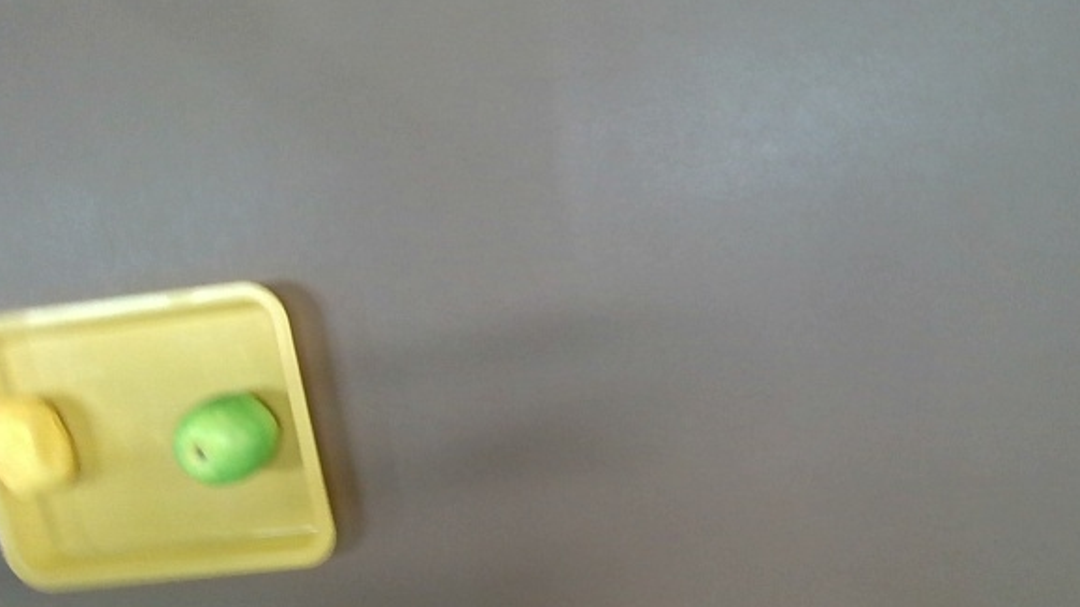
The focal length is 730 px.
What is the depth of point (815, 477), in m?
0.644
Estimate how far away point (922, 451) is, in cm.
63.2
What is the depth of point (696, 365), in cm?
63.1
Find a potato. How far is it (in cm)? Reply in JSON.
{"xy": [28, 445], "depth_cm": 64.3}
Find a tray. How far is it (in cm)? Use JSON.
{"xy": [182, 553], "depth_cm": 69.3}
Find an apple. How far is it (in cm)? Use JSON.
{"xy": [227, 437], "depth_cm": 60.6}
